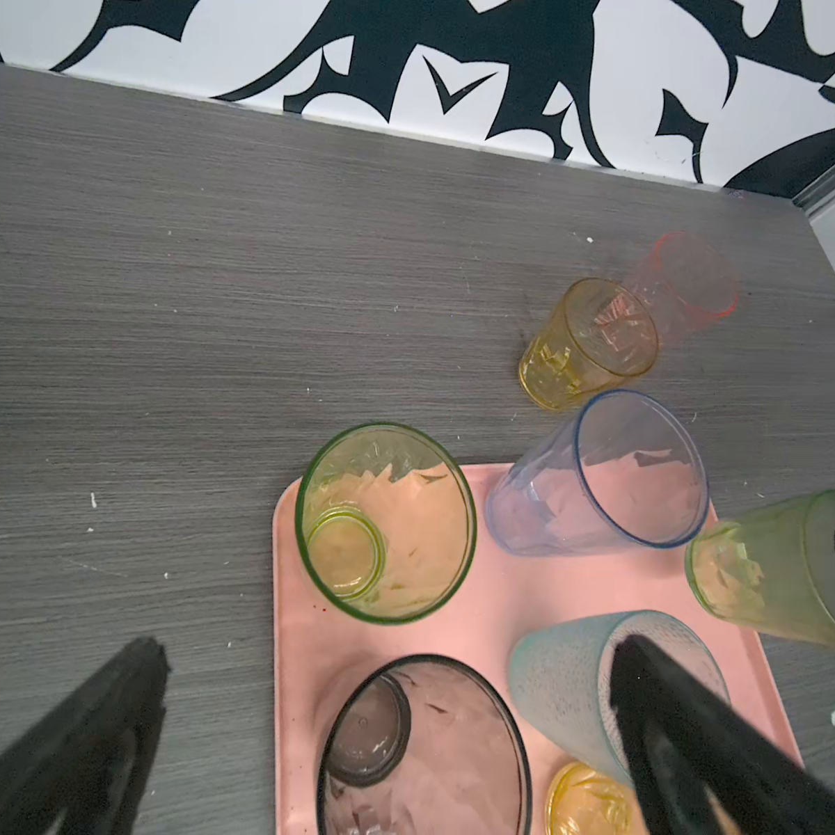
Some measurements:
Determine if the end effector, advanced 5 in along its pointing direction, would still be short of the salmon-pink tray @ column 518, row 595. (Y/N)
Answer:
Y
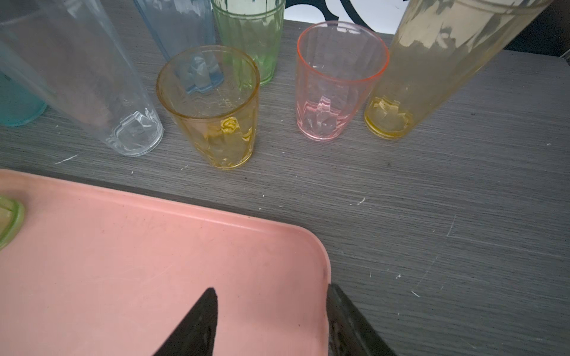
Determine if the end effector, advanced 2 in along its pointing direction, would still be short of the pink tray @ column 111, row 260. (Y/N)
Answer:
Y
